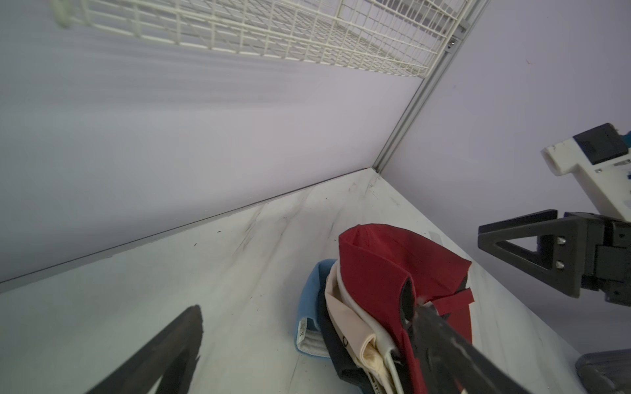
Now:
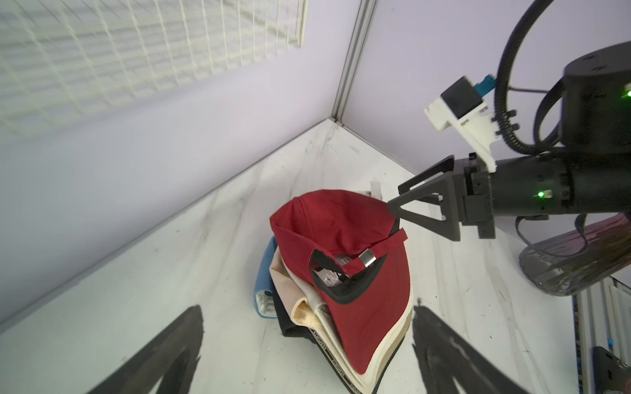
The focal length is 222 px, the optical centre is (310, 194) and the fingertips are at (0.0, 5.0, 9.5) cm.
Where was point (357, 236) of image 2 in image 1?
[417, 284]
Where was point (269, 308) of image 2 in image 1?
[306, 342]
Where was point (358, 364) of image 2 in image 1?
out of view
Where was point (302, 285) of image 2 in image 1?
[369, 320]
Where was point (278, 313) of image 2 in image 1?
[330, 347]
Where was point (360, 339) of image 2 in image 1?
out of view
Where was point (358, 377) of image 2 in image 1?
out of view
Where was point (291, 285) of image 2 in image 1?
[354, 317]
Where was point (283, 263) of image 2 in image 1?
[343, 290]
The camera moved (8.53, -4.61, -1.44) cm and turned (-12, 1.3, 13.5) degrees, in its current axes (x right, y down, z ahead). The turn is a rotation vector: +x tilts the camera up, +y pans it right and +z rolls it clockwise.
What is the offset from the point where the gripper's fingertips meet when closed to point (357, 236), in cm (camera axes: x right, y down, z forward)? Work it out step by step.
In image 1: (417, 284)
Lens distortion: small
Corrected for the turn = (417, 284) rotated by (12, -1.3, -13.5) degrees = (418, 208)
Parallax in x = 418 - 357 = 61 px
Pixels from centre = 418 - 310 = 108 px
Depth = (focal length * move right - pixels from centre * move ahead) / parallax = (222 * 8.53 - 108 * (-1.44)) / 61 = (1893.66 - (-155.52)) / 61 = 2049.18 / 61 = 33.6 cm
Right of the camera: about 7.1 cm
Down from the camera: about 5.9 cm
From the fingertips = (right, down, depth) - fingertips = (7.1, 5.9, 33.6) - (0.0, 5.0, 9.5) = (7.1, 0.9, 24.1) cm
Is that point where the fingertips would close? no
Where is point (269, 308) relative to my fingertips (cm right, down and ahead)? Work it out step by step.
In image 1: (306, 342)
Lens distortion: small
Corrected for the turn = (306, 342) rotated by (12, -1.3, -13.5) degrees = (328, 280)
Parallax in x = 328 - 269 = 59 px
Pixels from centre = 328 - 310 = 18 px
Depth = (focal length * move right - pixels from centre * move ahead) / parallax = (222 * 8.53 - 18 * (-1.44)) / 59 = (1893.66 - (-25.92)) / 59 = 1919.58 / 59 = 32.5 cm
Right of the camera: about -6.0 cm
Down from the camera: about 15.7 cm
From the fingertips = (right, down, depth) - fingertips = (-6.0, 15.7, 32.5) - (0.0, 5.0, 9.5) = (-6.0, 10.7, 23.0) cm
Is that point where the fingertips would close? no
